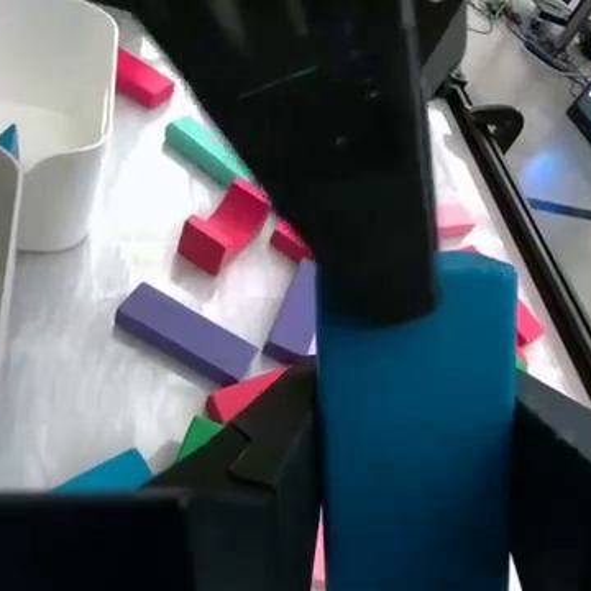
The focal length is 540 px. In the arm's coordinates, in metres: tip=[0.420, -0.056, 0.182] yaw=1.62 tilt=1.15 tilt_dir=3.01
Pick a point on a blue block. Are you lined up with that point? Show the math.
Blue block: at (416, 394)
Going straight down, the gripper lands at: (390, 387)
Gap right in the image ≈ -0.008 m (as if seen from straight overhead; perspective puts the point's pixel right of the landing spot)
Gap up in the image ≈ -0.017 m
Image right, in the arm's axes = (cos(yaw), sin(yaw)) = (cos(1.62), sin(1.62)) = (-0.049, 0.999)
Image up, in the arm's axes = (-sin(yaw), cos(yaw)) = (-0.999, -0.049)
Move = gap right · image right + gap up · image up = -0.008 · (-0.049, 0.999) + (-0.017) · (-0.999, -0.049) = (0.017, -0.007) m
Goal = tip + move = (0.420, -0.056) + (0.017, -0.007) = (0.437, -0.063) m
Distance to move = √(0.017² + (-0.007)²) = 0.018 m
Lined up (within 0.02 m)? 0.018 < 0.02, so yes
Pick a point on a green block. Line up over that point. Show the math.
Green block: at (194, 140)
Going straight down, the gripper lands at: (390, 387)
Gap right in the image ≈ -0.065 m
Gap up in the image ≈ 0.286 m
Image right, in the arm's axes = (cos(yaw), sin(yaw)) = (cos(1.62), sin(1.62)) = (-0.049, 0.999)
Image up, in the arm's axes = (-sin(yaw), cos(yaw)) = (-0.999, -0.049)
Move = gap right · image right + gap up · image up = -0.065 · (-0.049, 0.999) + 0.286 · (-0.999, -0.049) = (-0.283, -0.079) m
Goal = tip + move = (0.420, -0.056) + (-0.283, -0.079) = (0.137, -0.135) m
Distance to move = √((-0.283)² + (-0.079)²) = 0.294 m
Lined up before moving (within 0.02 m)? 0.294 ≥ 0.02, so no
